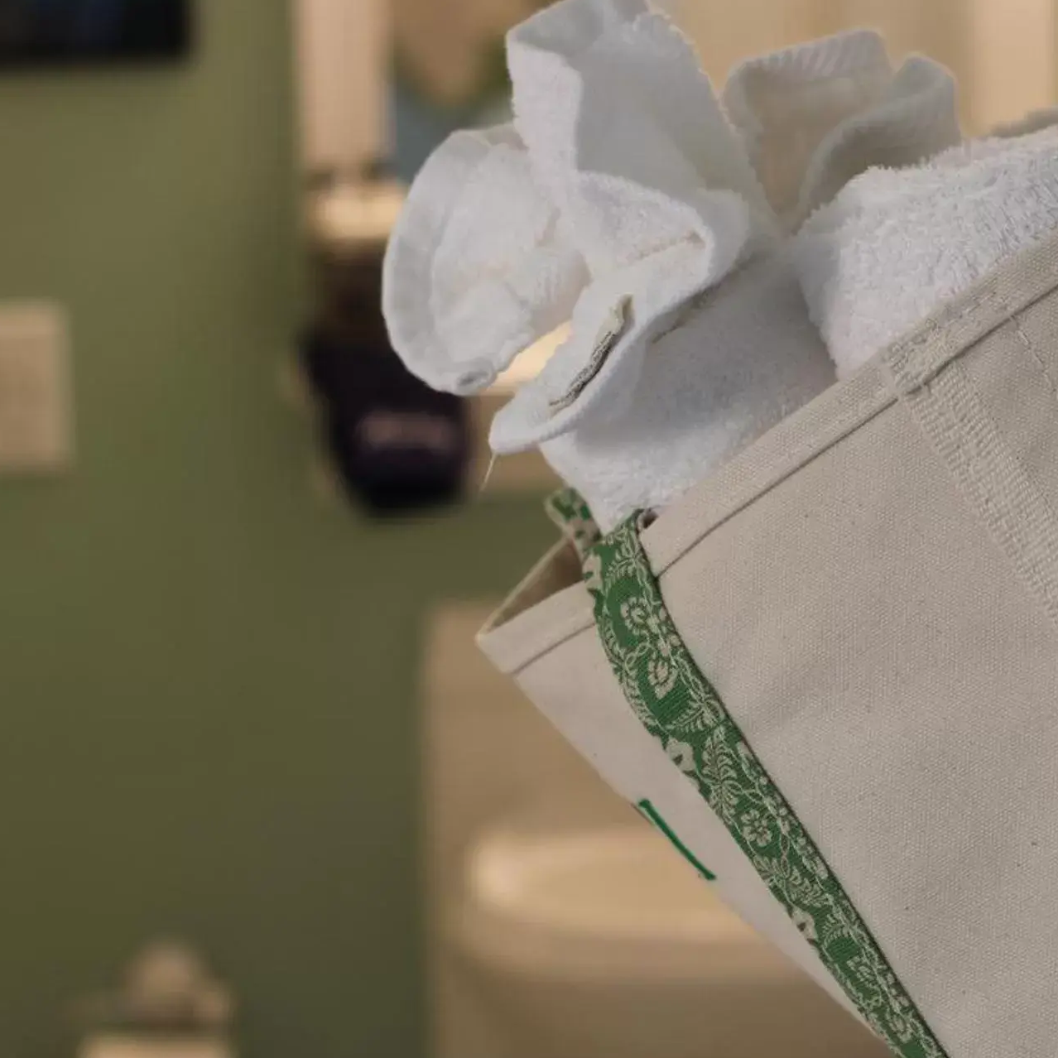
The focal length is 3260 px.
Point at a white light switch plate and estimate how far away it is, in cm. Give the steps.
Location: (16, 387)
Edge pixels: (9, 303), (20, 473)
Size in pixels = √((20 - 9)² + (473 - 303)²) = 170 px
Real size ≈ 11.4 cm
Distance from the camera = focal length × real size / size in pixels = 3260 × 11.4 / 170 = 218.6 cm
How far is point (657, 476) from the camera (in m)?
0.821
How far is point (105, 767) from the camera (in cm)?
224.7
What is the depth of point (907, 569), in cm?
77.7
